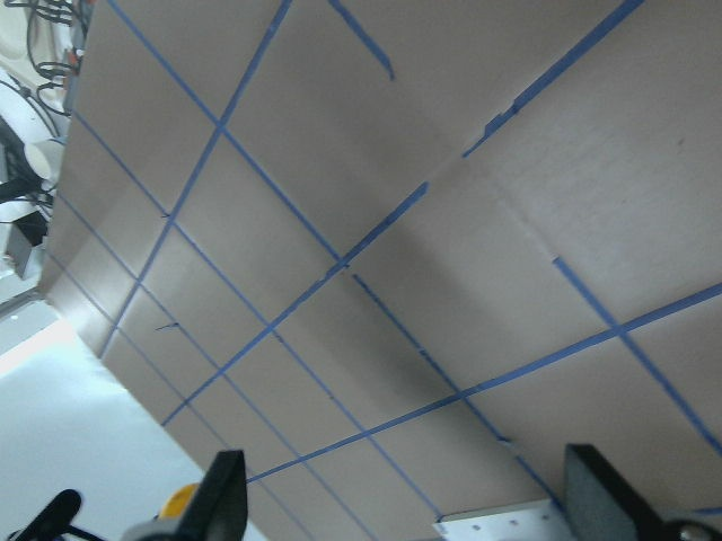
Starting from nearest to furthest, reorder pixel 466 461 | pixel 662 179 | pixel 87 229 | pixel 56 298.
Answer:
pixel 662 179 → pixel 466 461 → pixel 87 229 → pixel 56 298

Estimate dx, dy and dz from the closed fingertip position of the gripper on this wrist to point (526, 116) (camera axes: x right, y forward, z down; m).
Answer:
(0.135, 0.312, -0.196)

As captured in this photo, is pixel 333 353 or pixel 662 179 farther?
pixel 333 353

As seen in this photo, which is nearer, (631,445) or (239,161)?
(631,445)

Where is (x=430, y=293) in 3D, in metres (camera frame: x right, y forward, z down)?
(0.082, 0.641, 0.028)

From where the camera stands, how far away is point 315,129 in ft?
1.991

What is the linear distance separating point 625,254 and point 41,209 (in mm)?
1266

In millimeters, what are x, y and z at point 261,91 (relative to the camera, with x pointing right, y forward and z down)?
(-121, 621, -212)

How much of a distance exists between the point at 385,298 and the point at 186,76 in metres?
0.384

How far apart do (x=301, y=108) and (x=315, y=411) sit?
1.780ft

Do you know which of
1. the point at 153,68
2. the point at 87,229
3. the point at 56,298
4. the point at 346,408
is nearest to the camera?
the point at 153,68

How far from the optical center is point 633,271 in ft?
1.615

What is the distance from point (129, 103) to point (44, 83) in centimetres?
32.3

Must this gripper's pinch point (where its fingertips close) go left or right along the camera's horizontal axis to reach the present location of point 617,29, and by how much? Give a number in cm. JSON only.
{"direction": "right", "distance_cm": 18.4}

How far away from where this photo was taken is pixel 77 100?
0.829 metres

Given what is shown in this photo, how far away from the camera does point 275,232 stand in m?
0.737

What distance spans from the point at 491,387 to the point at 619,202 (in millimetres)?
297

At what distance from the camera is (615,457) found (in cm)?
61.9

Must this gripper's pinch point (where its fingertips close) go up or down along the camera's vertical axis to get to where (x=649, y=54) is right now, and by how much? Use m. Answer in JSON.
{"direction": "up", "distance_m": 0.223}

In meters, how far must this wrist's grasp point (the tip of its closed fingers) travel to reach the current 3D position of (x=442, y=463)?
0.696

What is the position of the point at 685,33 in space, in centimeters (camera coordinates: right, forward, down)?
(23.6, 38.1, -17.4)

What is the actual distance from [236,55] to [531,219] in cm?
38.5

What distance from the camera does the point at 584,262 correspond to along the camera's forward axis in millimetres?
513

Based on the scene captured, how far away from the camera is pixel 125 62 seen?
2.369ft

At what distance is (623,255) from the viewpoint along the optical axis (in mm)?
490

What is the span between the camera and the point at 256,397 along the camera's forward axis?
1.014 m

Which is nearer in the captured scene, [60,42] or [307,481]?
[60,42]
